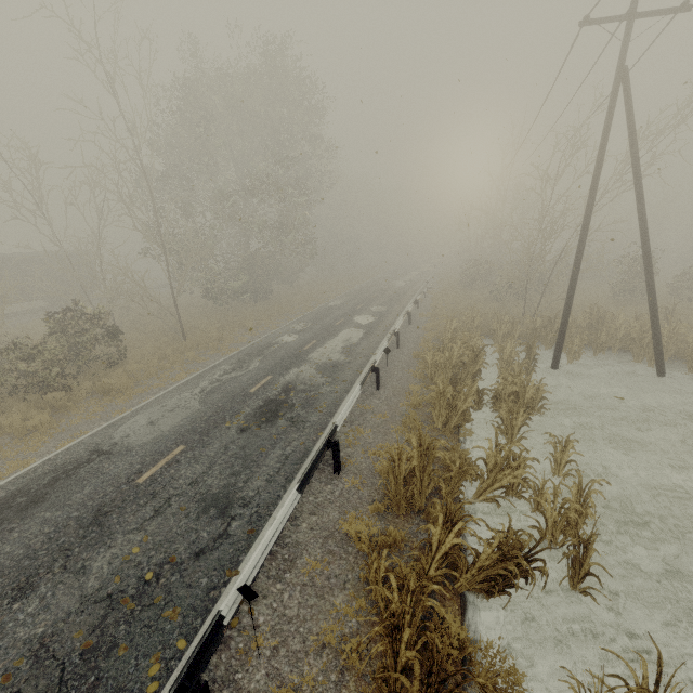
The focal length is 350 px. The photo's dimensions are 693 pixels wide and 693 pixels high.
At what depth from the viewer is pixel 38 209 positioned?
19.1 meters

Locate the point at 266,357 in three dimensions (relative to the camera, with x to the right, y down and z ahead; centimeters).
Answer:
(-380, 54, 1656)

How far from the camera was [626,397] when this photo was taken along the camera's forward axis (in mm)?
12570

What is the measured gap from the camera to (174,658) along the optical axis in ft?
15.8

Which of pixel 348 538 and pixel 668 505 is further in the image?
pixel 668 505

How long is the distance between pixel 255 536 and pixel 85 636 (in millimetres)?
2699

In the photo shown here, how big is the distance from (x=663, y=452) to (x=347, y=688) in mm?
10323

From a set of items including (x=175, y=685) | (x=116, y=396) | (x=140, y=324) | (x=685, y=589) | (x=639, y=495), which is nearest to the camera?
(x=175, y=685)

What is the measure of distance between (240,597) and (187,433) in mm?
6164

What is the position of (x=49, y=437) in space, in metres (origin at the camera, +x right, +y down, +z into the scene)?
(-9.40, 2.89, 10.95)

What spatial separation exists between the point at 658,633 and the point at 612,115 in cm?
1460

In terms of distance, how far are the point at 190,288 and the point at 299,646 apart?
25284mm

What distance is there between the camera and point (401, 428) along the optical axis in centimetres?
1045

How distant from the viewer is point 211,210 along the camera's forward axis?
23.3 meters

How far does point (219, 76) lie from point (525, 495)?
27.8m

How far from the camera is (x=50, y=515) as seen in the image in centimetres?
736

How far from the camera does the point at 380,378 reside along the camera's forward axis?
14.3 metres

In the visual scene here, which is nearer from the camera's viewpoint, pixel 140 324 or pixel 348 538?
pixel 348 538

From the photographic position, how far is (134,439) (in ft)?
33.4

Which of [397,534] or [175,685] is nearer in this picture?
[175,685]

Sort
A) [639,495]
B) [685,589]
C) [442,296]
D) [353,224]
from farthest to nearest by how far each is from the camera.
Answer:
[353,224], [442,296], [639,495], [685,589]

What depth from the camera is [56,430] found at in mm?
11227
